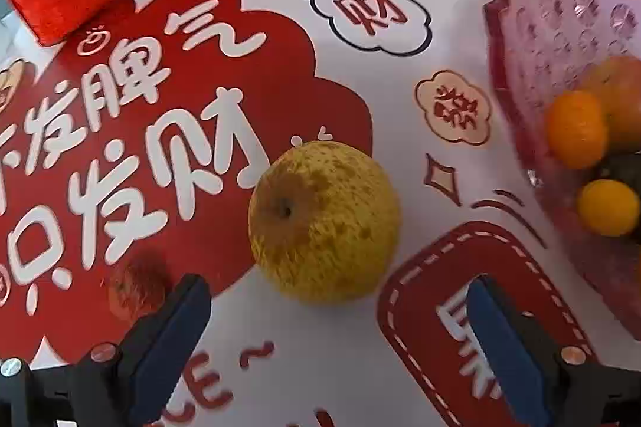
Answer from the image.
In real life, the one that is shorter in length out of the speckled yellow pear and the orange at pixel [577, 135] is the orange.
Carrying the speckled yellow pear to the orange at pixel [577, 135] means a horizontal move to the right in the frame.
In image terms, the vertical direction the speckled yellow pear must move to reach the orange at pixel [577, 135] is up.
